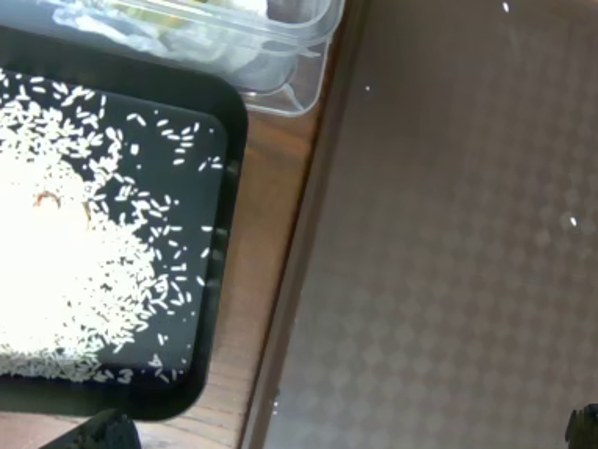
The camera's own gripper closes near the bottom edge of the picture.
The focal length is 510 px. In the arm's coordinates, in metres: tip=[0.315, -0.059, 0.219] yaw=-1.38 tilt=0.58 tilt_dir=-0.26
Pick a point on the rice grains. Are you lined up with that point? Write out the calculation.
Rice grains: pixel (18, 254)
Going straight down, the gripper lands at: (245, 330)
Offset right in the picture: about -0.127 m
Offset up in the picture: about 0.043 m
Picture right, in the arm's axes = (cos(yaw), sin(yaw)) = (cos(-1.38), sin(-1.38)) = (0.190, -0.982)
Picture up, in the arm's axes = (-sin(yaw), cos(yaw)) = (0.982, 0.190)
Move = offset right * picture right + offset up * picture up = -0.127 * (0.190, -0.982) + 0.043 * (0.982, 0.190) = (0.018, 0.133) m
Target = tip + move = (0.315, -0.059) + (0.018, 0.133) = (0.333, 0.074) m
Length of the move = sqrt(0.018^2 + 0.133^2) = 0.134 m
Lined up (within 0.02 m)? 0.134 >= 0.02, so no
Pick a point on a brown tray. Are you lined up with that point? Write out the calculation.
Brown tray: pixel (503, 254)
Going straight down, the gripper lands at: (245, 330)
Offset right in the picture: about 0.178 m
Offset up in the picture: about 0.052 m
Picture right, in the arm's axes = (cos(yaw), sin(yaw)) = (cos(-1.38), sin(-1.38)) = (0.190, -0.982)
Picture up, in the arm's axes = (-sin(yaw), cos(yaw)) = (0.982, 0.190)
Move = offset right * picture right + offset up * picture up = 0.178 * (0.190, -0.982) + 0.052 * (0.982, 0.190) = (0.085, -0.165) m
Target = tip + move = (0.315, -0.059) + (0.085, -0.165) = (0.400, -0.224) m
Length of the move = sqrt(0.085^2 + (-0.165)^2) = 0.186 m
Lined up (within 0.02 m)? 0.186 >= 0.02, so no
